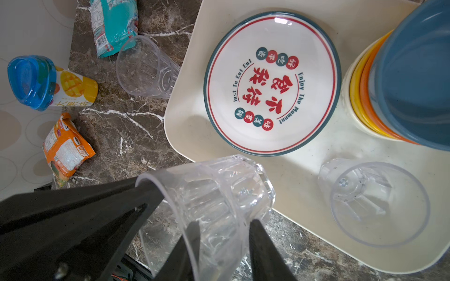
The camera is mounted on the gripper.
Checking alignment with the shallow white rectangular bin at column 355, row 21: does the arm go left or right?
Right
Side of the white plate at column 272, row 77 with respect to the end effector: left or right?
Right
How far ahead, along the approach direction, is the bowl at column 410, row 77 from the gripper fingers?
~9.9 centimetres
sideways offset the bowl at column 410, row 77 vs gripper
18.3 centimetres to the right
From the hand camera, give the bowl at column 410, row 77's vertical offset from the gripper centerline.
6.9 centimetres up
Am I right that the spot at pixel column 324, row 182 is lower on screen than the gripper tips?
No
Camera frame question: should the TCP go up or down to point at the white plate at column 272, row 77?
Up
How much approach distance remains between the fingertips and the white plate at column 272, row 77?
~20.2 centimetres
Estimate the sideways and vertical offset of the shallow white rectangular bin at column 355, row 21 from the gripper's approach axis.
16.6 centimetres to the right and 12.2 centimetres up
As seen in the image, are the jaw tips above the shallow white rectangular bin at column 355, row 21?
No
